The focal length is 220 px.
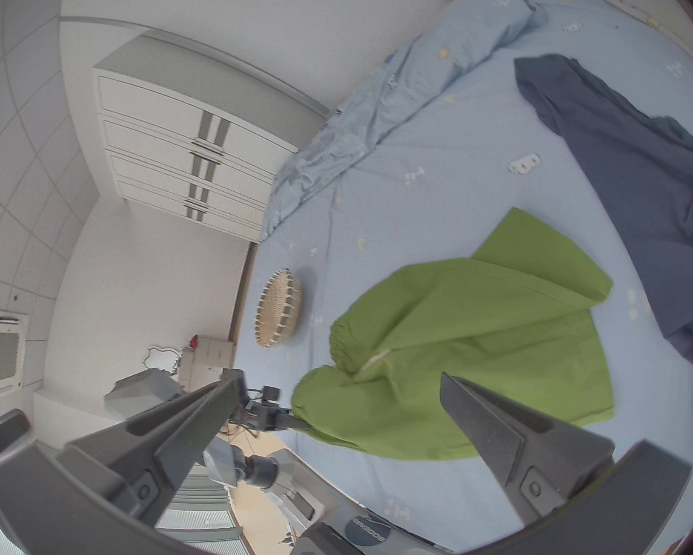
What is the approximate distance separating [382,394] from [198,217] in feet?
8.26

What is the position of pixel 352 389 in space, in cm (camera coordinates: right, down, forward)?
(1.0, 17.3, 32.0)

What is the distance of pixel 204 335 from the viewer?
294.0 centimetres

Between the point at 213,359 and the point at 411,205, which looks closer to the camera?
the point at 411,205

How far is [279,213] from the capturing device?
1.10 m

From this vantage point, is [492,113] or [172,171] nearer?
[492,113]

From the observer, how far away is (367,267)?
49.4cm

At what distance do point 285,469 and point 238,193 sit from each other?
6.155ft

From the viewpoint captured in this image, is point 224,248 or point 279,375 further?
point 224,248

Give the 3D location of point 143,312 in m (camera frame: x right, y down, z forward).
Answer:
(-2.916, 0.521, 2.421)

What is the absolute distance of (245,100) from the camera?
42.18 inches

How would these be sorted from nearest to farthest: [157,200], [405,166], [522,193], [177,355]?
[522,193]
[405,166]
[157,200]
[177,355]

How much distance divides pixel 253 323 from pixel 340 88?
5.410 feet

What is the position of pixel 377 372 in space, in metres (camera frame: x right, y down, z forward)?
(0.047, 0.143, 0.317)

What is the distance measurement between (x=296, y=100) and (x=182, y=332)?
330.3 cm

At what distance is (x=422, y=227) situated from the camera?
15.79 inches

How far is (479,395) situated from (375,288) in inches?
13.43

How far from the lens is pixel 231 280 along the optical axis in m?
3.30

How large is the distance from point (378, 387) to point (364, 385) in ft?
0.07

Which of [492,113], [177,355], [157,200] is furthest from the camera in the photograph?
[177,355]

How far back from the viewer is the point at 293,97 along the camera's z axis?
51.88 inches

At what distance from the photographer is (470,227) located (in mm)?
324

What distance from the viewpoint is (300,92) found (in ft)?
4.22
